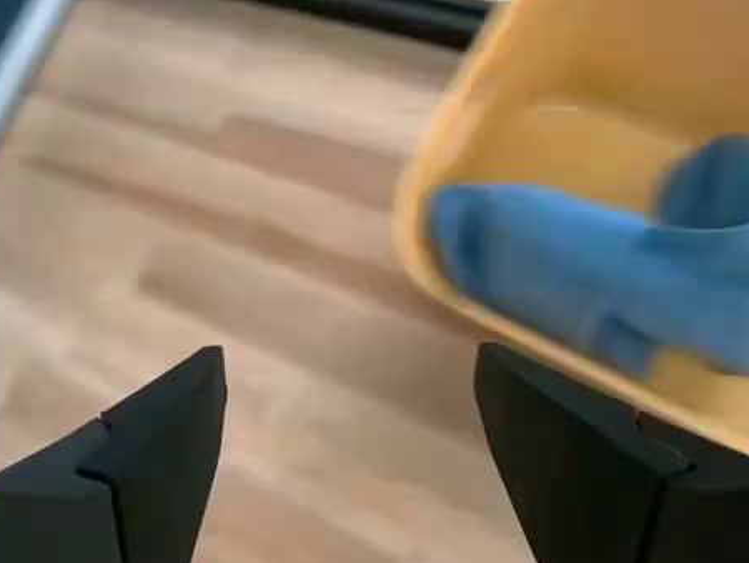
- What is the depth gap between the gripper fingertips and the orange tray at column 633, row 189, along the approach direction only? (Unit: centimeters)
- Roughly 15.2 cm
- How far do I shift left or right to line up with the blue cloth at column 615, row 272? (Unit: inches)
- 4.1 in right
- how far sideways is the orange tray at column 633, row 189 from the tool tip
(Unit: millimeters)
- 140 mm right
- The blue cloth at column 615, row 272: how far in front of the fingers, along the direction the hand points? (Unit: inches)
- Roughly 3.6 in
